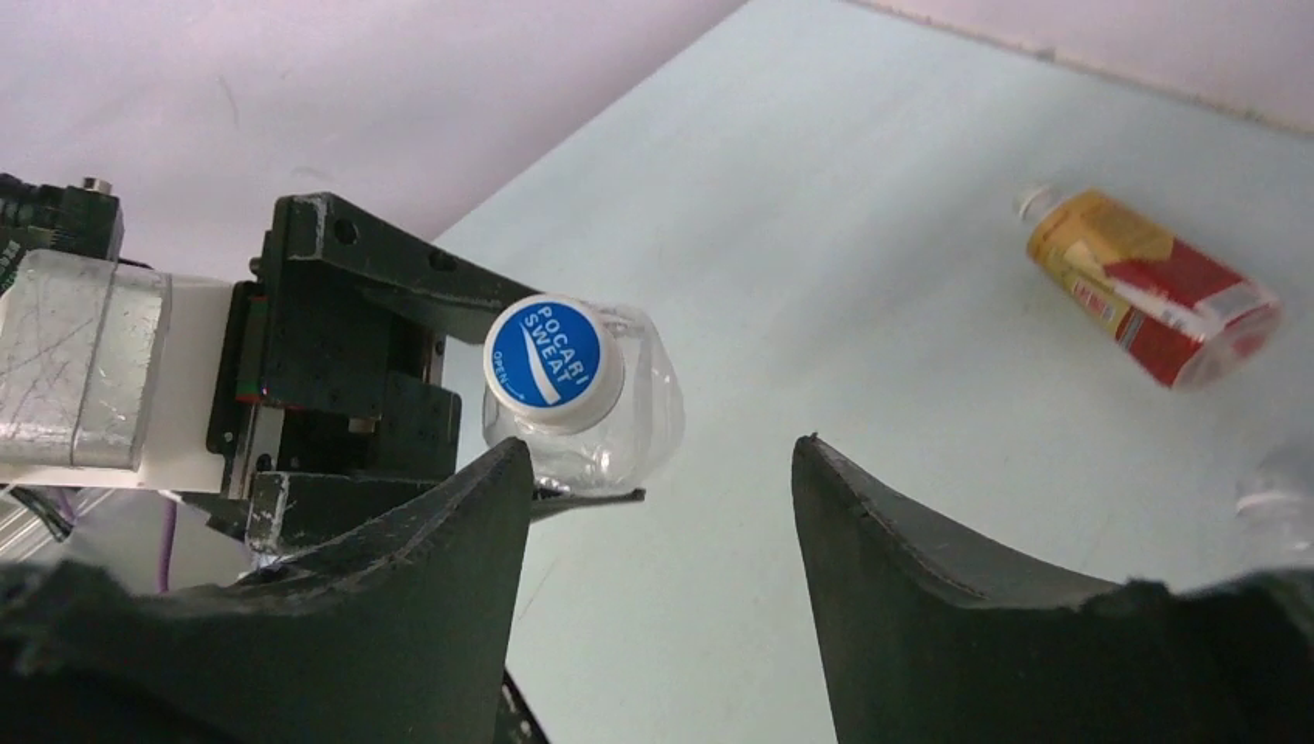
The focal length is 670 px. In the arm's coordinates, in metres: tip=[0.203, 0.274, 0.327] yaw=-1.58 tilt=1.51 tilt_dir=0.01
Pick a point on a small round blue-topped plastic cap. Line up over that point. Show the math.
Small round blue-topped plastic cap: pixel (553, 365)
Where the gripper would land: (821, 698)
Offset right in the image ≈ -0.018 m
Offset up in the image ≈ 0.014 m
Image right, in the arm's axes = (cos(yaw), sin(yaw)) = (cos(-1.58), sin(-1.58)) = (-0.009, -1.000)
Image up, in the arm's axes = (-sin(yaw), cos(yaw)) = (1.000, -0.009)
Move = offset right × image right + offset up × image up = -0.018 × (-0.009, -1.000) + 0.014 × (1.000, -0.009) = (0.014, 0.018) m
Goal = tip + move = (0.203, 0.274) + (0.014, 0.018) = (0.217, 0.292) m
Length of the move = √(0.014² + 0.018²) = 0.023 m
Lined up to begin with (within 0.02 m)? 0.023 ≥ 0.02, so no
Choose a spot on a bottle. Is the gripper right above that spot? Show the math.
Bottle: pixel (581, 396)
Where the gripper would land: (821, 698)
Offset right in the image ≈ -0.013 m
Offset up in the image ≈ 0.008 m
Image right, in the arm's axes = (cos(yaw), sin(yaw)) = (cos(-1.58), sin(-1.58)) = (-0.009, -1.000)
Image up, in the arm's axes = (-sin(yaw), cos(yaw)) = (1.000, -0.009)
Move = offset right × image right + offset up × image up = -0.013 × (-0.009, -1.000) + 0.008 × (1.000, -0.009) = (0.008, 0.013) m
Goal = tip + move = (0.203, 0.274) + (0.008, 0.013) = (0.211, 0.287) m
Length of the move = √(0.008² + 0.013²) = 0.015 m
Lined up (within 0.02 m)? 0.015 < 0.02, so yes
